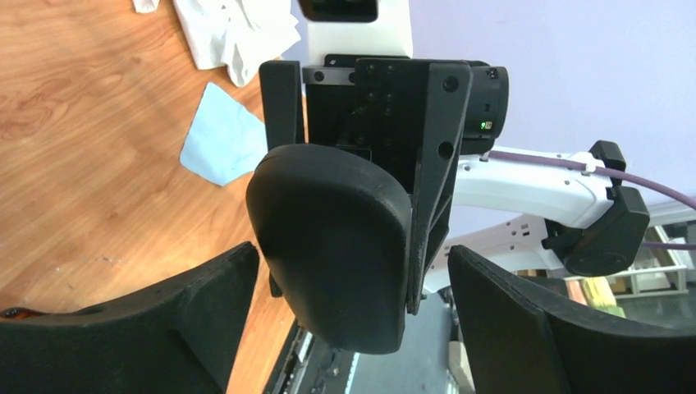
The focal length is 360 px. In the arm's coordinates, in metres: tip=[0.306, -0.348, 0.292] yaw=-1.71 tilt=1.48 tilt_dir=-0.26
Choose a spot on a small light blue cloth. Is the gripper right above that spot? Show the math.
Small light blue cloth: pixel (226, 148)
Where the gripper would land: (82, 322)
Error right in the picture ≈ 0.081 m
Error up in the picture ≈ 0.242 m
Picture right, in the arm's axes = (cos(yaw), sin(yaw)) = (cos(-1.71), sin(-1.71)) = (-0.139, -0.990)
Picture up, in the arm's axes = (-sin(yaw), cos(yaw)) = (0.990, -0.139)
Move = error right × picture right + error up × picture up = 0.081 × (-0.139, -0.990) + 0.242 × (0.990, -0.139) = (0.228, -0.114) m
Goal = tip + move = (0.306, -0.348) + (0.228, -0.114) = (0.534, -0.462) m
Distance to move = √(0.228² + (-0.114)²) = 0.255 m
Lined up (within 0.02 m)? 0.255 ≥ 0.02, so no
